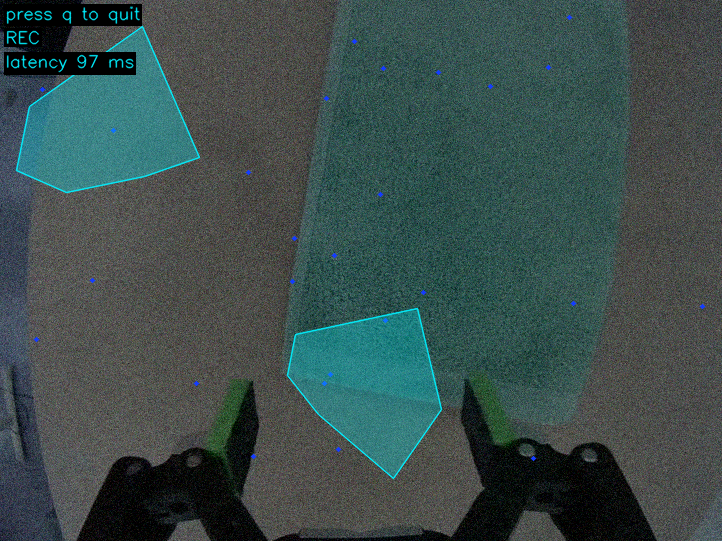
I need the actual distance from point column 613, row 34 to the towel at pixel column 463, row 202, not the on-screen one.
approx. 15.1 centimeters

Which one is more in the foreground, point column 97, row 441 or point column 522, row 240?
point column 522, row 240

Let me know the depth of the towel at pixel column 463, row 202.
approx. 20.5 centimeters

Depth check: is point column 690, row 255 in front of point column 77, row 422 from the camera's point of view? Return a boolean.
true

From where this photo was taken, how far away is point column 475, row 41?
approx. 19.2 centimeters

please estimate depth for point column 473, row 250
approx. 20.8 centimeters

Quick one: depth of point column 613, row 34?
approx. 18.3 centimeters

